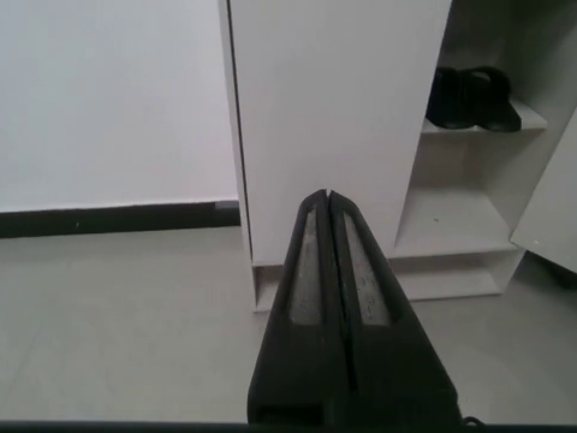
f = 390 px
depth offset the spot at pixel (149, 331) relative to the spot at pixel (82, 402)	11.0 centimetres.
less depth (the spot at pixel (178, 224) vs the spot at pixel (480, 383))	The spot at pixel (480, 383).
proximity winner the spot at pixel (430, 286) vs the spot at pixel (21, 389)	The spot at pixel (21, 389).
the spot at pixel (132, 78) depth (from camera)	81.3 centimetres.
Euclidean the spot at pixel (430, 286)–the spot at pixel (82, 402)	75.1 centimetres.
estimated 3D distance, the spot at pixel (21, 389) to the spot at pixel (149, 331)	24.6 centimetres.
